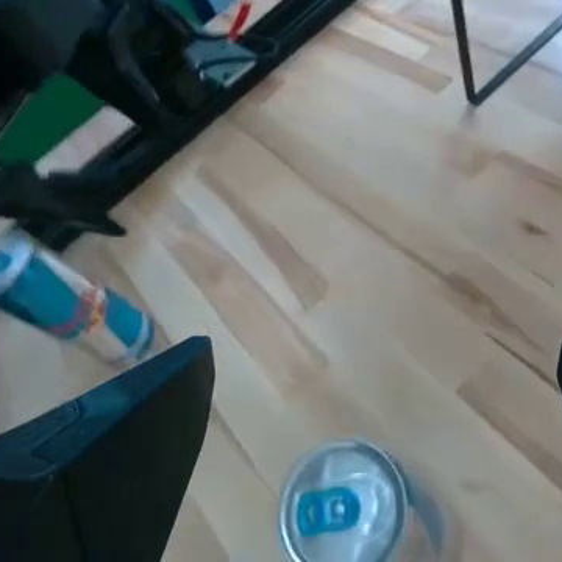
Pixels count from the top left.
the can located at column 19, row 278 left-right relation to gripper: Left
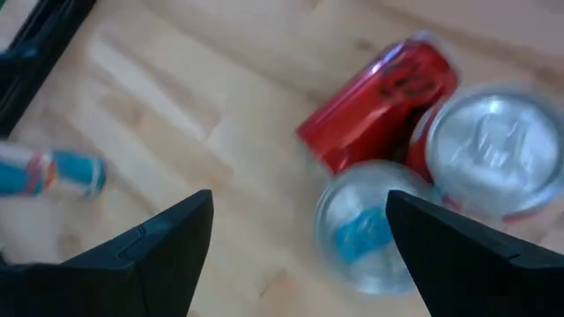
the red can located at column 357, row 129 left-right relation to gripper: Right
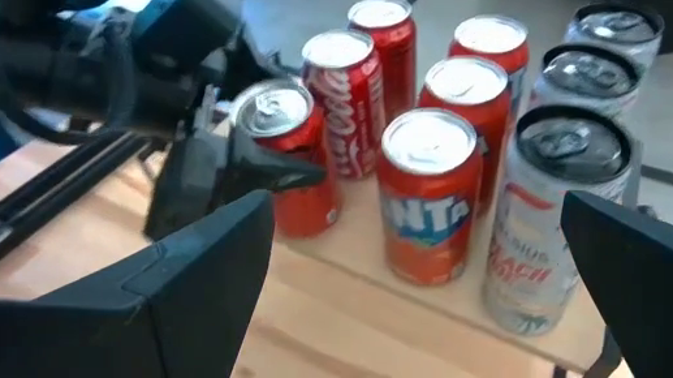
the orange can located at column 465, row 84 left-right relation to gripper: Right
